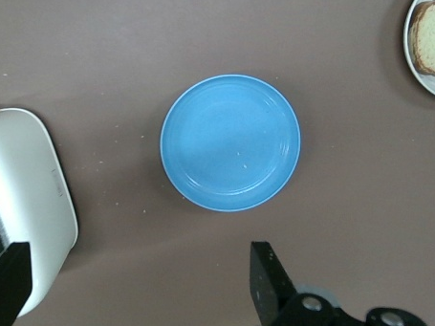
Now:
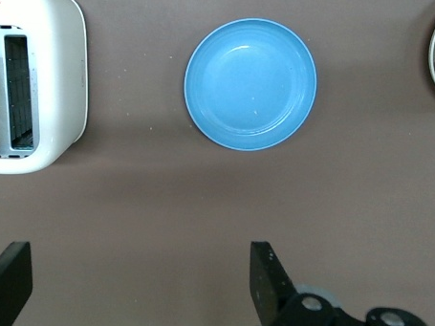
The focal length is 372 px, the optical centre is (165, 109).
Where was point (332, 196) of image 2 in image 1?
[352, 226]
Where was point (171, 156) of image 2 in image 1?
[173, 232]
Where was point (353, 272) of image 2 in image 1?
[400, 298]
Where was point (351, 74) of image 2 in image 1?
[332, 98]
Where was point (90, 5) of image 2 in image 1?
[47, 109]
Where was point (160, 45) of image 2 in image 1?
[128, 127]
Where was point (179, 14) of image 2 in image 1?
[138, 92]
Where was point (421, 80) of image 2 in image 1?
[405, 82]
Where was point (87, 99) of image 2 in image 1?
[71, 203]
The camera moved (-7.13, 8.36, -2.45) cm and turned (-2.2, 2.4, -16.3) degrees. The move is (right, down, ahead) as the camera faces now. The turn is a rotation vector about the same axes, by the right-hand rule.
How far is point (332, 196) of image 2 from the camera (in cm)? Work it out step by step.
Same point in image 1: (352, 226)
Lens distortion: small
Without the rotation = (352, 226) rotated by (2.2, -2.4, 16.3) degrees = (294, 253)
Parallax in y = 253 - 196 = 57 px
Pixels from centre = 253 - 109 = 144 px
Depth = (focal length * move down - pixels from centre * move ahead) / parallax = (372 * 8.36 - 144 * (-2.45)) / 57 = (3109.92 - (-352.8)) / 57 = 3462.72 / 57 = 60.7 cm
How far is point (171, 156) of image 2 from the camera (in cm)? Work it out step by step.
Same point in image 1: (173, 232)
Lens distortion: small
Without the rotation = (173, 232) rotated by (2.2, -2.4, 16.3) degrees = (125, 212)
Parallax in y = 212 - 156 = 56 px
Pixels from centre = 212 - 109 = 103 px
Depth = (focal length * move down - pixels from centre * move ahead) / parallax = (372 * 8.36 - 103 * (-2.45)) / 56 = (3109.92 - (-252.35)) / 56 = 3362.27 / 56 = 60.0 cm
